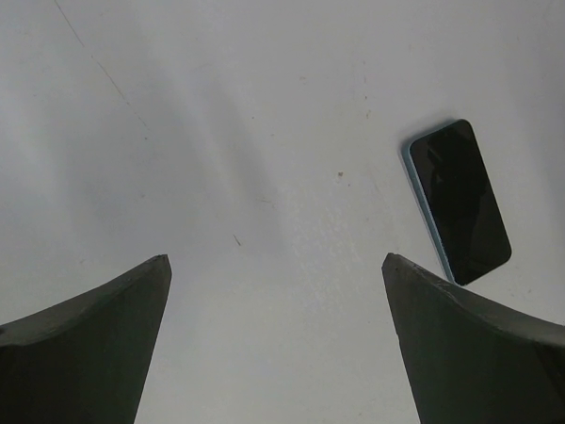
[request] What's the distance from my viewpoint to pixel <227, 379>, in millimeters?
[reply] Maybe 301 mm.
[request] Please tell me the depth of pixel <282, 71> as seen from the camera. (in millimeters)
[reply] 302 mm, roughly.
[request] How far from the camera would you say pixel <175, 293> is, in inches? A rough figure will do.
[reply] Roughly 11 in from the viewpoint.
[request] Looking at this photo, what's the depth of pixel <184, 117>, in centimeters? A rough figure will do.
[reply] About 29 cm.
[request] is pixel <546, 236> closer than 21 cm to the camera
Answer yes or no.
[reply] No
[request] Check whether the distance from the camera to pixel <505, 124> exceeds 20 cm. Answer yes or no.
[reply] Yes
